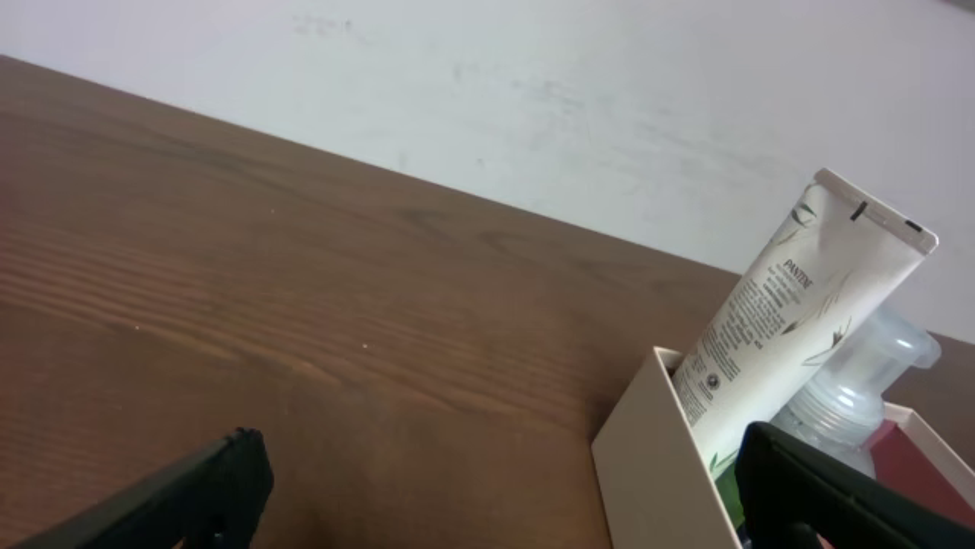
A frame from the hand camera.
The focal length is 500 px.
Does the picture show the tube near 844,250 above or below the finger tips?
above
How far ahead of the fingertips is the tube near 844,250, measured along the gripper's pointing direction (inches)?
4.7
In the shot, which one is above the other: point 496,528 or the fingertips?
the fingertips
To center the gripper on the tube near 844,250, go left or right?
right
